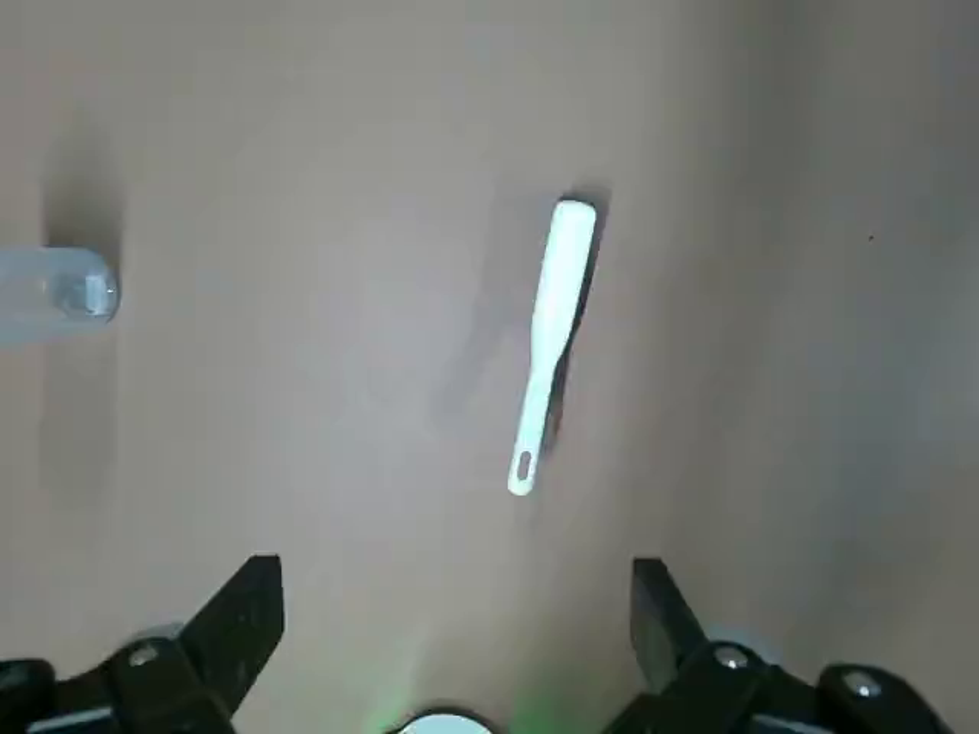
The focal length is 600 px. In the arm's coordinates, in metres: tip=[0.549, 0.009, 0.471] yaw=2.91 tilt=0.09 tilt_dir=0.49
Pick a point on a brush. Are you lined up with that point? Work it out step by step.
Brush: at (551, 343)
Going straight down, the gripper lands at: (523, 340)
Gap right in the image ≈ 0.028 m
Gap up in the image ≈ 0.004 m
Image right, in the arm's axes = (cos(yaw), sin(yaw)) = (cos(2.91), sin(2.91)) = (-0.973, 0.230)
Image up, in the arm's axes = (-sin(yaw), cos(yaw)) = (-0.230, -0.973)
Move = gap right × image right + gap up × image up = 0.028 × (-0.973, 0.230) + 0.004 × (-0.230, -0.973) = (-0.028, 0.003) m
Target = tip + move = (0.549, 0.009) + (-0.028, 0.003) = (0.521, 0.012) m
Length of the move = √((-0.028)² + 0.003²) = 0.028 m
Lined up (within 0.02 m)? 0.028 ≥ 0.02, so no
